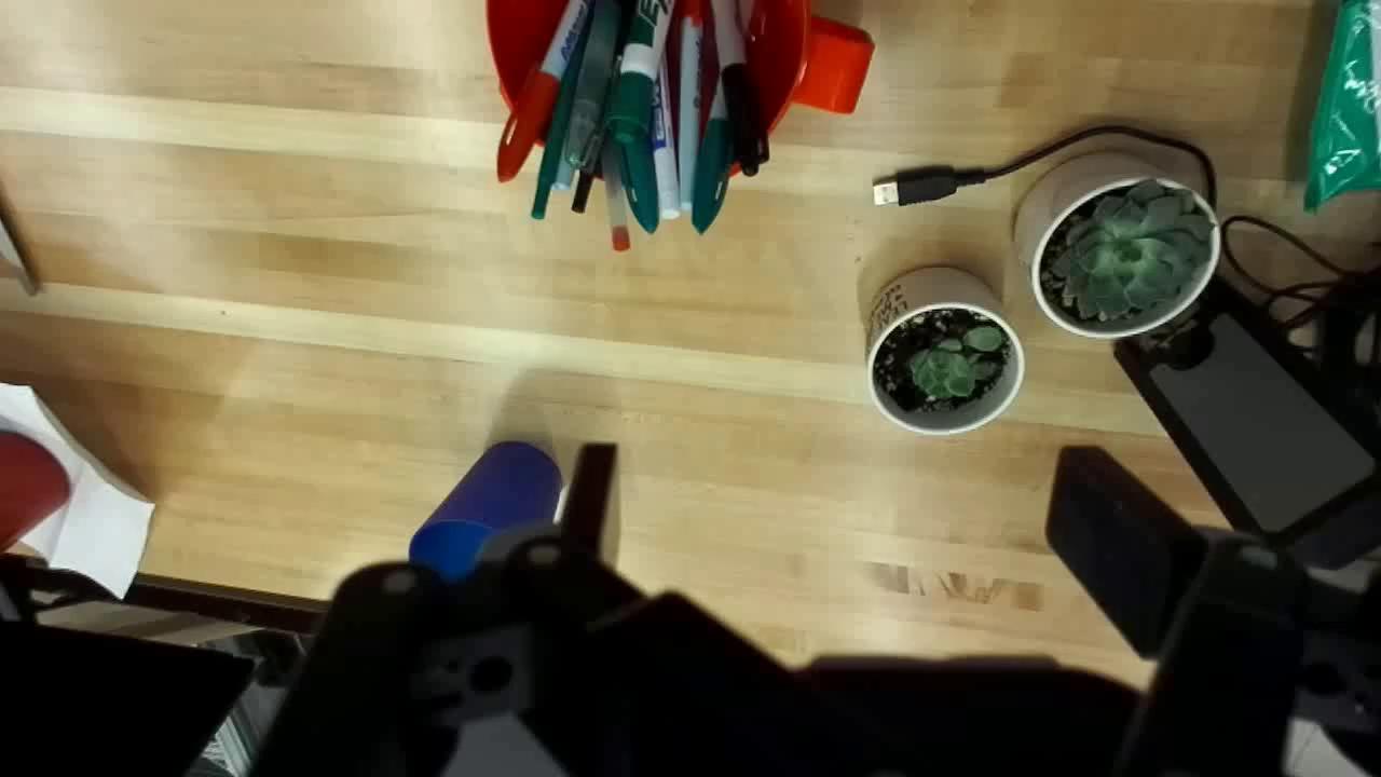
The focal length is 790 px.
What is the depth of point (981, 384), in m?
0.445
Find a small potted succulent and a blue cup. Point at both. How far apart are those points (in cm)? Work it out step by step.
Small potted succulent: at (946, 363), depth ≈ 42.5 cm
Blue cup: at (501, 503), depth ≈ 49.8 cm
Difference across the image ≈ 27.1 cm
Depth difference = 49.8 − 42.5 = 7.3 cm
Total distance = √(difference across the image² + depth difference²) = √(27.1² + 7.3²) = 28.1 cm
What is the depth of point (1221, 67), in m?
0.382
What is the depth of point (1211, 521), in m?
0.515
